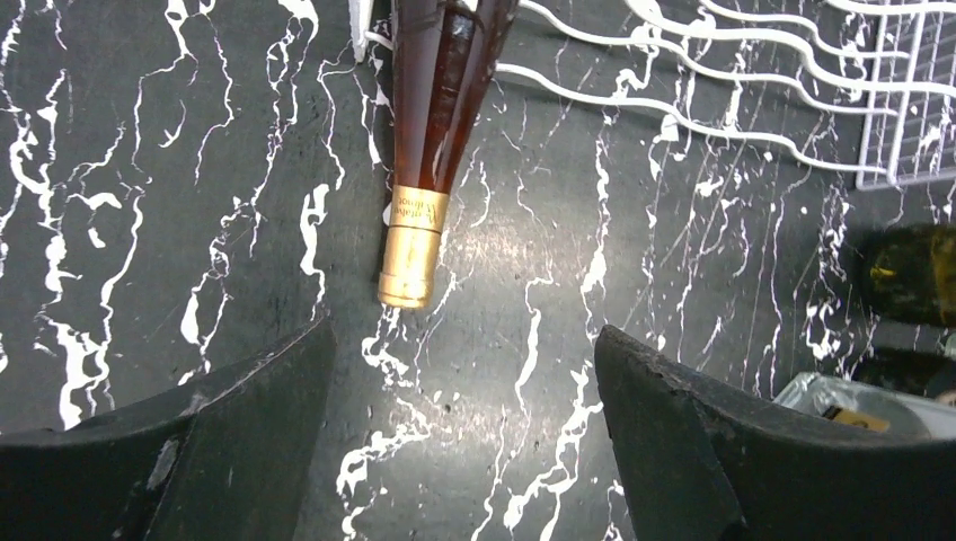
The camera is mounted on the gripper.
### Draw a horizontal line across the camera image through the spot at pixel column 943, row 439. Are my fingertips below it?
no

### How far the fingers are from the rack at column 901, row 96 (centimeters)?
42.0cm

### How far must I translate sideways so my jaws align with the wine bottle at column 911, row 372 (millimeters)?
305mm right

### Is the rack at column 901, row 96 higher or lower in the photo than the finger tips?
higher

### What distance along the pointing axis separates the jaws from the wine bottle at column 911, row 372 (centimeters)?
7.8cm

